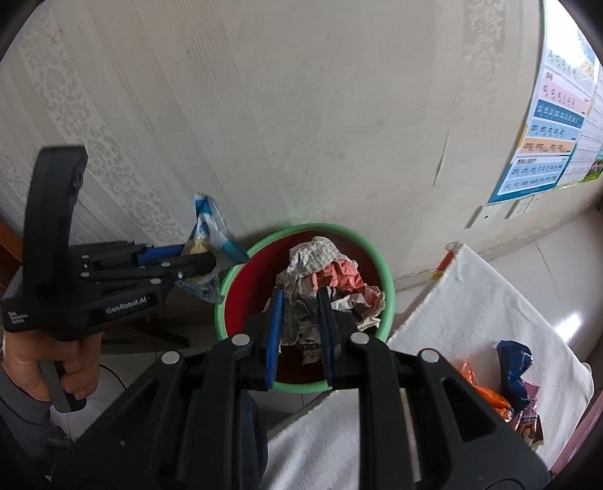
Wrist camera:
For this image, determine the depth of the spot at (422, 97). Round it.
22 cm

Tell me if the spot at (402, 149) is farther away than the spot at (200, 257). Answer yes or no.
Yes

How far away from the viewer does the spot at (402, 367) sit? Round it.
7 cm

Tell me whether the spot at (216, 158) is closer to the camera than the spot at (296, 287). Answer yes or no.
No

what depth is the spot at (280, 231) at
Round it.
37 cm

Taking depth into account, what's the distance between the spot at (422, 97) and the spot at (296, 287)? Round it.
26 cm

